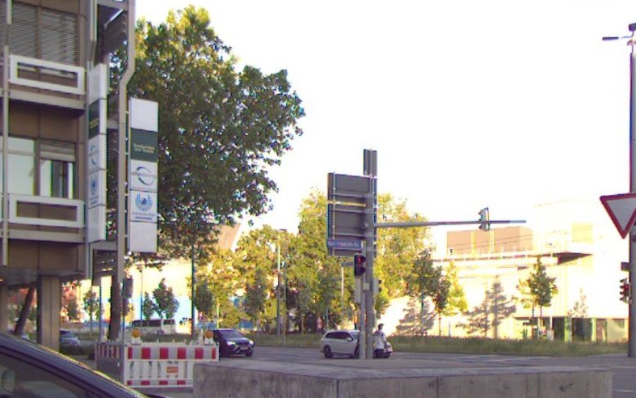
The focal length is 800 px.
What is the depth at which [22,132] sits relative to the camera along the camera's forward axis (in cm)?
2544

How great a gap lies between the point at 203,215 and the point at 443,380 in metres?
39.6

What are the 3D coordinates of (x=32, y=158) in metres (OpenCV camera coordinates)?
(-9.02, -1.21, 25.48)

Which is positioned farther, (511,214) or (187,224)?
(187,224)

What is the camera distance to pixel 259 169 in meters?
40.5

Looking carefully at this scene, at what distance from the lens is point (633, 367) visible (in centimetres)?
2515

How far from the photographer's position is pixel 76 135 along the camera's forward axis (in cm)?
2627

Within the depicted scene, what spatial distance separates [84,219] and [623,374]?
16677 millimetres

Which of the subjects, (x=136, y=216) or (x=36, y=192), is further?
(x=136, y=216)

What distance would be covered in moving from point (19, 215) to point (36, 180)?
16.4ft

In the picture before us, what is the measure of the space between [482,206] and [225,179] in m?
12.1

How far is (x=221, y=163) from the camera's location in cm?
3386

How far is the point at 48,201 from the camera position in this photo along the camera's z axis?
83.5 feet

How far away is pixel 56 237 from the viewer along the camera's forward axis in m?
25.5

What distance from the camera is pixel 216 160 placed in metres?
33.8

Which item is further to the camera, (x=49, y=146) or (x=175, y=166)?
(x=175, y=166)

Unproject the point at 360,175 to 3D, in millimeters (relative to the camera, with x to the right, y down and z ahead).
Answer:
(1492, -742, 28696)

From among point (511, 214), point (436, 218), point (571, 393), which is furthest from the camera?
point (511, 214)

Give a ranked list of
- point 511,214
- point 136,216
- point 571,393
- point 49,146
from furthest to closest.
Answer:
1. point 511,214
2. point 136,216
3. point 49,146
4. point 571,393

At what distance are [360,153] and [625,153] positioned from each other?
50.1 feet

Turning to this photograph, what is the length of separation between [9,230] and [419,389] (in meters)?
18.7

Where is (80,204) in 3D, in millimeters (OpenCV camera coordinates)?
(-7417, 169, 24973)

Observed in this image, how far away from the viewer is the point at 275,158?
35.5m
